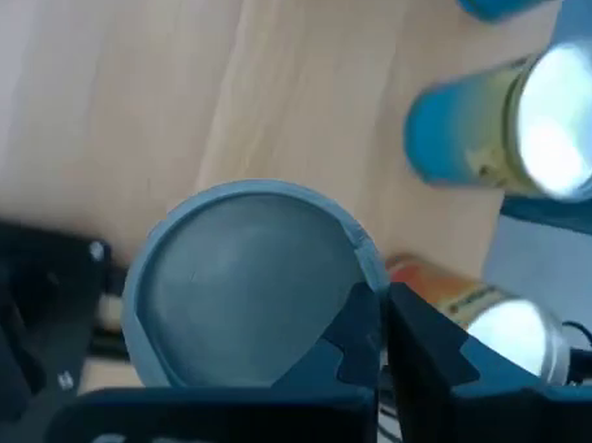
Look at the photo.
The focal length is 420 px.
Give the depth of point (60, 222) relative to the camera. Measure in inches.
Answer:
13.9 inches
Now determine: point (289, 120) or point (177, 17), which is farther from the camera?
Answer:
point (177, 17)
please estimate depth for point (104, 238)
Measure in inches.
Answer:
14.3 inches
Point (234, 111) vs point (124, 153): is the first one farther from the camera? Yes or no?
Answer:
no
